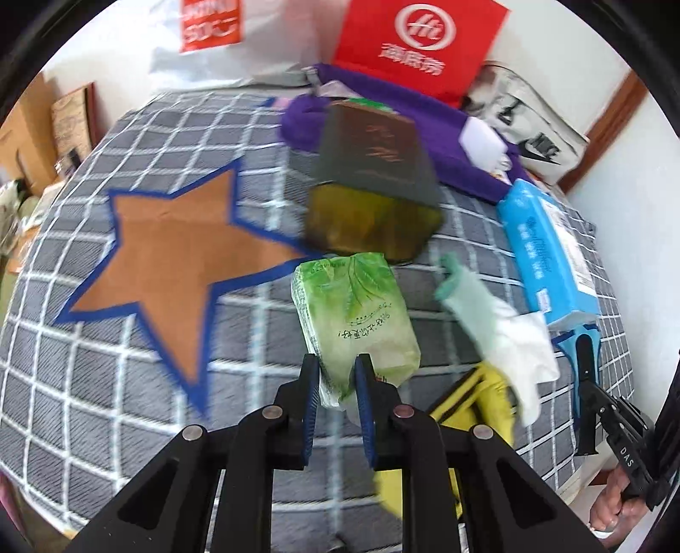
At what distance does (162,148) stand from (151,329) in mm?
188

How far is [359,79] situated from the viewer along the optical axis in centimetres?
29.3

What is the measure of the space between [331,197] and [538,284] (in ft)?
0.704

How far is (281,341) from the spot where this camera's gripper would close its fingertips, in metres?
0.033

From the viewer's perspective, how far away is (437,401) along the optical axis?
14.6 cm

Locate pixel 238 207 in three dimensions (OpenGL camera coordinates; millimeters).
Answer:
(-71, 64, -175)

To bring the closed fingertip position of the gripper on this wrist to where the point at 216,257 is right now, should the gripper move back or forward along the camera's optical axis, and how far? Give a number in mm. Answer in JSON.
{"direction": "forward", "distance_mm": 24}

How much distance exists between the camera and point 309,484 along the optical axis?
0.371 ft

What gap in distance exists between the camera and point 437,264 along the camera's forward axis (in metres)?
0.198

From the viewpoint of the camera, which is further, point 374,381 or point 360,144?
point 360,144

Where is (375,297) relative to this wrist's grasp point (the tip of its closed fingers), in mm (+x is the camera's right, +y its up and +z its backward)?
(21, 34, -5)

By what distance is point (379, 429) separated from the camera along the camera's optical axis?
7.2 centimetres

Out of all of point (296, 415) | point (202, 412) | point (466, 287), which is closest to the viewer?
point (296, 415)

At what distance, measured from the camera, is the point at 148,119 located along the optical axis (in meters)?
0.197

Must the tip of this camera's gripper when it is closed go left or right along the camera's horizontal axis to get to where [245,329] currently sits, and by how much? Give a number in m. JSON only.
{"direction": "left", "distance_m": 0.050}

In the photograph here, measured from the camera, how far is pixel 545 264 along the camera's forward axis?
189 mm

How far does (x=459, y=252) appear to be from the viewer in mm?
211

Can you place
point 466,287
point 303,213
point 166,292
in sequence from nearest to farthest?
point 166,292 → point 466,287 → point 303,213

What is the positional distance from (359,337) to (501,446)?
0.083 metres

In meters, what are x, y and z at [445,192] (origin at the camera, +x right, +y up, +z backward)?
(0.116, 0.109, -0.244)

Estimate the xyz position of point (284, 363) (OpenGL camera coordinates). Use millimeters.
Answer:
(-27, -37, -137)

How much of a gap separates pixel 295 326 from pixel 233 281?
0.153 feet

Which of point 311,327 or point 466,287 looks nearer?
point 311,327

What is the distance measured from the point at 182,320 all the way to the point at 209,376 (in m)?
0.037

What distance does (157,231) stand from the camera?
0.150m

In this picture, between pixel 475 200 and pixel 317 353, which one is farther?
pixel 475 200

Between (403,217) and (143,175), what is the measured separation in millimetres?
219
